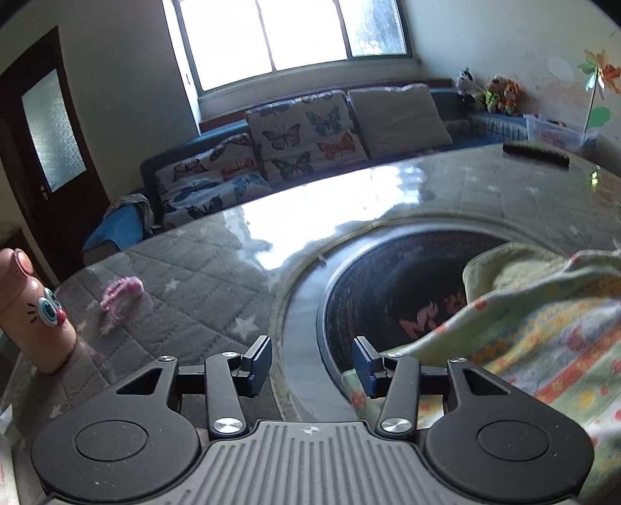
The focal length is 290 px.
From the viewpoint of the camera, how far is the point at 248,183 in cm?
141.7

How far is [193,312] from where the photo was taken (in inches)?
10.16

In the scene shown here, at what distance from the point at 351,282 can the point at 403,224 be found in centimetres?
10.8

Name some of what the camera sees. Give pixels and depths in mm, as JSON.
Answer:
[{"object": "table", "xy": [202, 280], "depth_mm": 300}, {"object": "round dark inset", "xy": [388, 288], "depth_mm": 239}]

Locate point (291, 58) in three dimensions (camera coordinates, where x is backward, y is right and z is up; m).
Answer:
(-1.967, -0.191, 1.844)

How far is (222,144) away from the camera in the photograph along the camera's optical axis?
4.757 feet

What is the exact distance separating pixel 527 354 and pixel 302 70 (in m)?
2.517

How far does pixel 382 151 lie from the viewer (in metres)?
1.584

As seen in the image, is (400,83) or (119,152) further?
(400,83)

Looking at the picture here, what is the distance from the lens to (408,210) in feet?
1.093

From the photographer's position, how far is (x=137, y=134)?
1.399 m

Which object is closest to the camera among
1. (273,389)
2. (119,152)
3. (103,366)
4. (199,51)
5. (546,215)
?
(273,389)

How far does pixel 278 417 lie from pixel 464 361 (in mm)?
119

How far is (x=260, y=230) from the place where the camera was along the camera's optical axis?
1.208 ft

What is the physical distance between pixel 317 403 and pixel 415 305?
0.108 metres

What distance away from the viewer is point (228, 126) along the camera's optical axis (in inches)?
61.48

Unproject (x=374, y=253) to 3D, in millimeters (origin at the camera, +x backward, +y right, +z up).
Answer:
(-281, 61, 19)

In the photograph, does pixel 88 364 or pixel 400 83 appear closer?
pixel 88 364
